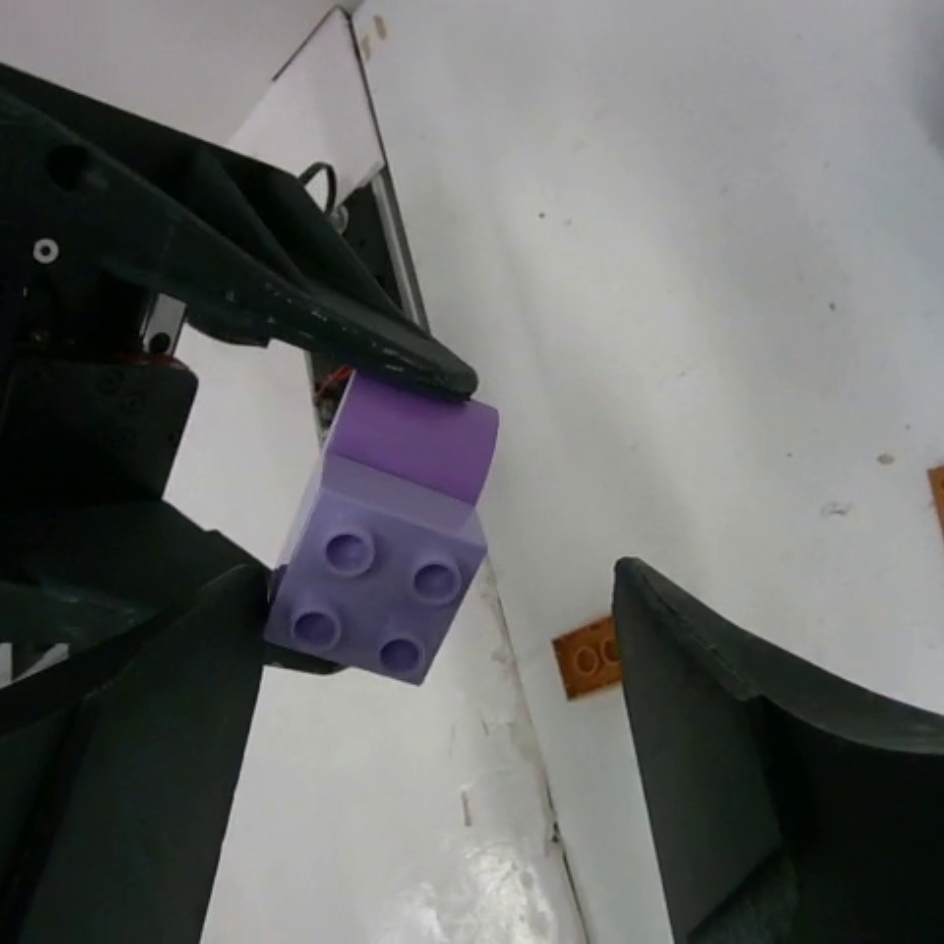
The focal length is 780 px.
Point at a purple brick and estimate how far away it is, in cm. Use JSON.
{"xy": [388, 555], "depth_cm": 13.5}
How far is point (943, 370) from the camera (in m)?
0.294
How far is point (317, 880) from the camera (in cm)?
48.8
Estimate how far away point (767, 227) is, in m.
0.353
